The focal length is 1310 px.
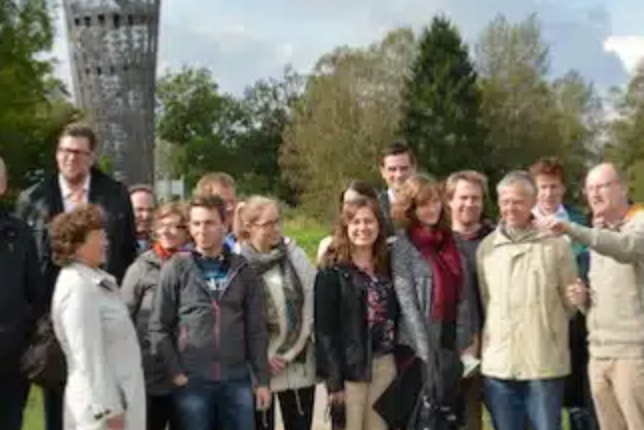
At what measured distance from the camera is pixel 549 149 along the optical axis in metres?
58.2

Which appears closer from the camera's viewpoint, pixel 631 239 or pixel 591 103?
pixel 631 239

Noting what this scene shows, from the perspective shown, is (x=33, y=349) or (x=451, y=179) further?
(x=451, y=179)

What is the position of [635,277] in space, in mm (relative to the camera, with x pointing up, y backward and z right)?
(-297, -6282, 1495)

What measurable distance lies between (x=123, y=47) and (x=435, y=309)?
49660 millimetres

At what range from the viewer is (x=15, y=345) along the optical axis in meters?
6.11

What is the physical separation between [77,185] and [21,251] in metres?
0.82

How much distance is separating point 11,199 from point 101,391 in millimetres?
37180

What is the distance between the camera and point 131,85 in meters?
55.8

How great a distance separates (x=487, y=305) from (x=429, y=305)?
0.35 m

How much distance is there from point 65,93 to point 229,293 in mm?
63857

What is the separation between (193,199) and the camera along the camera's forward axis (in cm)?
657

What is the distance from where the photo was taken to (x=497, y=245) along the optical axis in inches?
266

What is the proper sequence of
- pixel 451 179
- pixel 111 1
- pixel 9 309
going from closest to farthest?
pixel 9 309 < pixel 451 179 < pixel 111 1

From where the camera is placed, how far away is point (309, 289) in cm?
682

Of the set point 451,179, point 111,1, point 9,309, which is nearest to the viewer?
point 9,309

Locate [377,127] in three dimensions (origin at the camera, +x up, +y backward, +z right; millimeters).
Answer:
(3610, -54068, 2257)

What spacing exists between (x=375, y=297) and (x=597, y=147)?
180ft

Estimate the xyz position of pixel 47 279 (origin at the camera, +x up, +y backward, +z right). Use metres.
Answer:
(-0.32, -6.56, -1.38)

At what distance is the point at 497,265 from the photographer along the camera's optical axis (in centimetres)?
674

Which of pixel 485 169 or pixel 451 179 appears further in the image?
pixel 485 169

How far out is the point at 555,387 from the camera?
6.63 meters

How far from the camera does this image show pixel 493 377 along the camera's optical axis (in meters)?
6.70
